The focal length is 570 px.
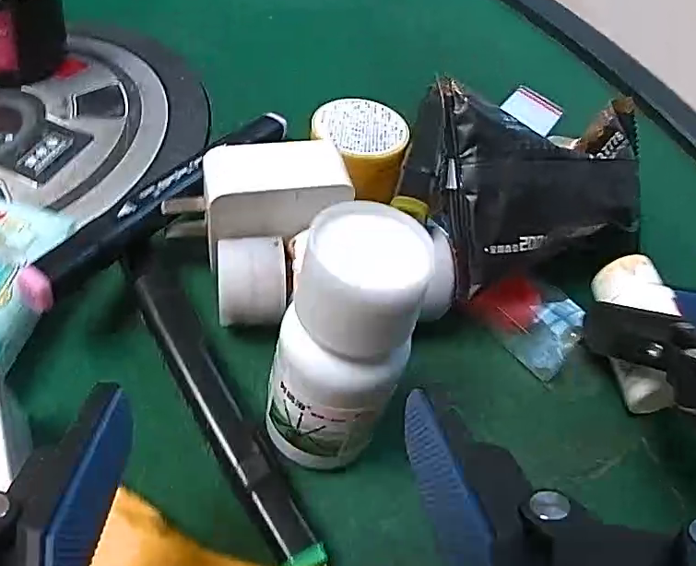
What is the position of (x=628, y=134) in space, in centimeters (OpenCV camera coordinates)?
(12.7, -6.3, 22.6)

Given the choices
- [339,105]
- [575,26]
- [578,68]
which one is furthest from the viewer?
[575,26]

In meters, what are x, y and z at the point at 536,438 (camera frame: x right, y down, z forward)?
(0.066, 0.054, 0.185)

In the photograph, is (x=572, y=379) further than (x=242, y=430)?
Yes

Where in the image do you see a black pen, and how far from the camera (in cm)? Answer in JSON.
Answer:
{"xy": [218, 409], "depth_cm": 16.0}

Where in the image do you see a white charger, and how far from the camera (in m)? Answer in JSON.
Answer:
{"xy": [273, 188], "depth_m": 0.178}

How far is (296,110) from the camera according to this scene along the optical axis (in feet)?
0.901

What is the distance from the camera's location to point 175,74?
27.8 cm

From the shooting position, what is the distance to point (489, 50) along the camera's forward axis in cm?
35.4

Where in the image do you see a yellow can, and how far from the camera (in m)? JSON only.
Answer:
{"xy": [360, 142], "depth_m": 0.211}

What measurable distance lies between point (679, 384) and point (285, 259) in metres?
0.125

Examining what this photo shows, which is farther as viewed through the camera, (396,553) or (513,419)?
(513,419)

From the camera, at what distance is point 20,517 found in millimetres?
69

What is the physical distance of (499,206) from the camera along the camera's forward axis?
0.182 m

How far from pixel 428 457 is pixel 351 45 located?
0.926 feet

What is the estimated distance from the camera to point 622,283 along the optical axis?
204 millimetres

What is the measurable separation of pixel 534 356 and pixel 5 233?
7.75 inches

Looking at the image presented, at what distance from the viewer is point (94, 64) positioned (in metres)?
0.273

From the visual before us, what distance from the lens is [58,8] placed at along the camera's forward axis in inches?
9.62

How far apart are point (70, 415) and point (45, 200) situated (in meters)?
0.097

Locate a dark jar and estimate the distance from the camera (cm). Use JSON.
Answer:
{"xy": [15, 31], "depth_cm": 22.9}

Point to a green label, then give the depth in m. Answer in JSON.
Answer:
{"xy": [347, 345], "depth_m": 0.125}
